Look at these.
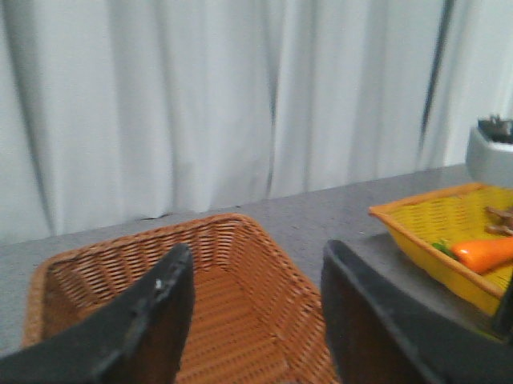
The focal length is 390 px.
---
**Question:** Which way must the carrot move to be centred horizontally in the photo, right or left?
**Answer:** left

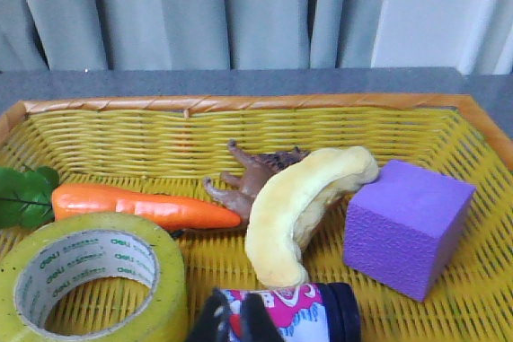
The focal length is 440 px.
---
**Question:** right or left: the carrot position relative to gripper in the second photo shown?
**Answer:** left

